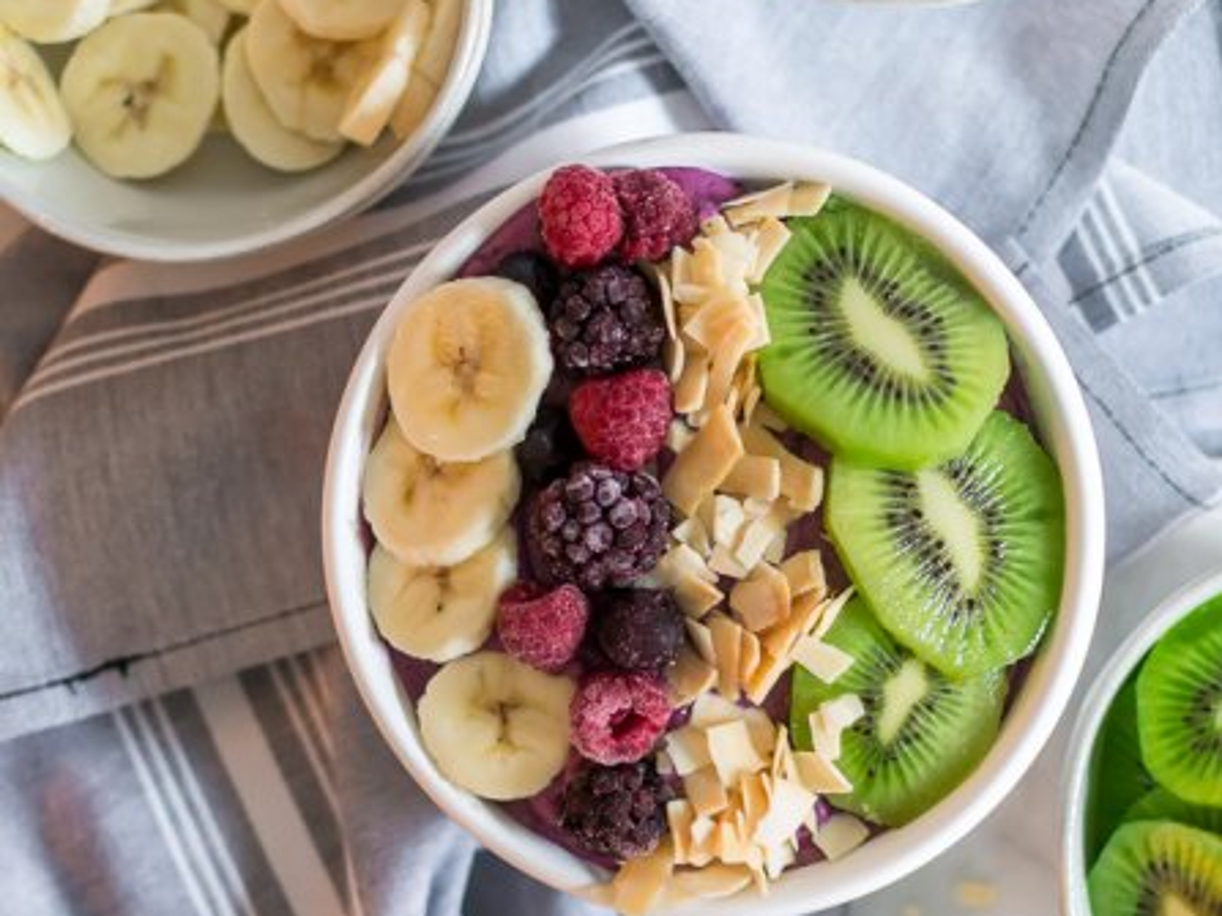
Looking through the camera, the kiwi slice near (958, 548) is about 57 cm away.
The white ceramic bowl near (1018, 715) lies at roughly 57 cm from the camera.
The distance between the lens and the banana slice near (468, 367) is 55 cm.
The distance from the camera to the spot at pixel (1179, 326) is 65 cm.
